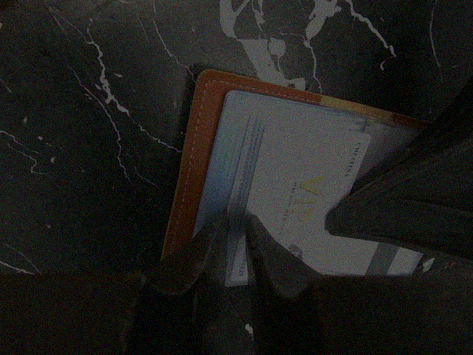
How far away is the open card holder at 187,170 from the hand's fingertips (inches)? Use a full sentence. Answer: The Euclidean distance from the gripper fingertips to the open card holder at 187,170 is 1.2 inches.
